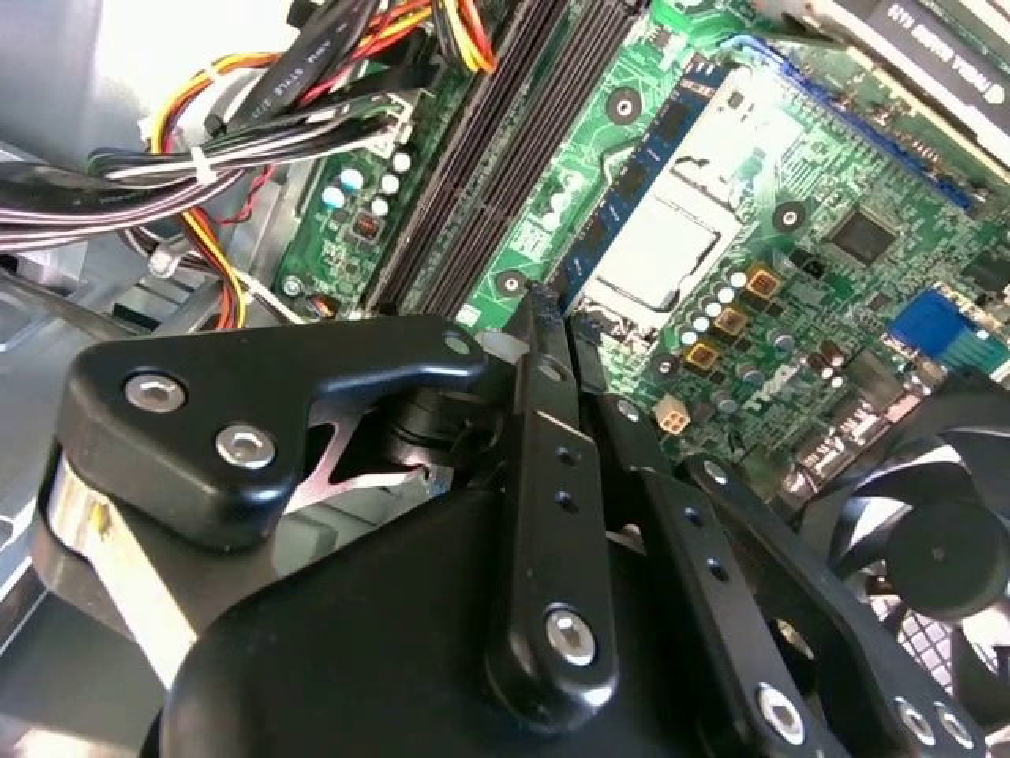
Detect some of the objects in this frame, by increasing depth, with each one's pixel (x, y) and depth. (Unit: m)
1. black cable bundle: [41, 206]; 0.145 m
2. black RAM slot: [529, 29]; 0.190 m
3. black RAM slot: [592, 45]; 0.194 m
4. black cooling fan: [917, 526]; 0.194 m
5. green motherboard: [862, 258]; 0.234 m

